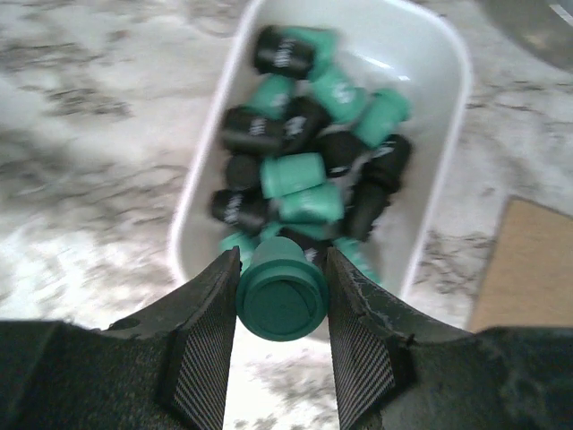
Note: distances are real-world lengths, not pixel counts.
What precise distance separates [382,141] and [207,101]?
0.149 meters

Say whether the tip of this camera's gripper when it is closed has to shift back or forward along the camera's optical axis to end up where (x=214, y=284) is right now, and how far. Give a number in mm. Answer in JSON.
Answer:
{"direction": "back", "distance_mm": 48}

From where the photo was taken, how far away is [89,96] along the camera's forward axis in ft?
0.949

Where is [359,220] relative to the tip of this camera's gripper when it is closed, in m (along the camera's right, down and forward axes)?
(0.060, -0.015, 0.121)

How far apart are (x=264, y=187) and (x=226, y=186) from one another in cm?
3.7

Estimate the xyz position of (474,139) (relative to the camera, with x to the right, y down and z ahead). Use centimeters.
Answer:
(16.6, -6.9, 31.1)

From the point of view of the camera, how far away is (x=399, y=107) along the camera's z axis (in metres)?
0.272

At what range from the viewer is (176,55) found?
0.295 meters

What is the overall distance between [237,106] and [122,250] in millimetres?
152

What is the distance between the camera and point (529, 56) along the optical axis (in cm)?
31.6

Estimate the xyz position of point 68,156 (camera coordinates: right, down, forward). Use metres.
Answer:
(-0.181, -0.050, 0.287)

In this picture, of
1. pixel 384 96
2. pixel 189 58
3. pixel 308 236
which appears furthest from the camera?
pixel 189 58

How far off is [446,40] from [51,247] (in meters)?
0.342

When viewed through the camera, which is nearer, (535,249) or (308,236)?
(308,236)

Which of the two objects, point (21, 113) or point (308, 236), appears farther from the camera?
point (21, 113)

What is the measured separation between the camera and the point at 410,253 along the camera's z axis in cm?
24.0

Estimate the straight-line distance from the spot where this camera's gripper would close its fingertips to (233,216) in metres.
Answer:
0.121

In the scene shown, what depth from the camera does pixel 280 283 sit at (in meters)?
0.118

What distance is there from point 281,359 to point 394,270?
121mm

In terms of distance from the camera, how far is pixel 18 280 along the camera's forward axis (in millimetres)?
281

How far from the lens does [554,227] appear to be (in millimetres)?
304

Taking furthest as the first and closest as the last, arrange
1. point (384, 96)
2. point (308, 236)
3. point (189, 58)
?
point (189, 58) → point (384, 96) → point (308, 236)

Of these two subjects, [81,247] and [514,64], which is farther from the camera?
[514,64]

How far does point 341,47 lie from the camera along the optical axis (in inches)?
11.61

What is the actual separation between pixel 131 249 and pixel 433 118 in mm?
264

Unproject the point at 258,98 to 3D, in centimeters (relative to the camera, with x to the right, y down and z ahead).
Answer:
(-2.3, -9.1, 27.0)

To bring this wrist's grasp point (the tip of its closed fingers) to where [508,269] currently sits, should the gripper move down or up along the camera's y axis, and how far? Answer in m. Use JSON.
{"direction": "down", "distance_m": 0.027}
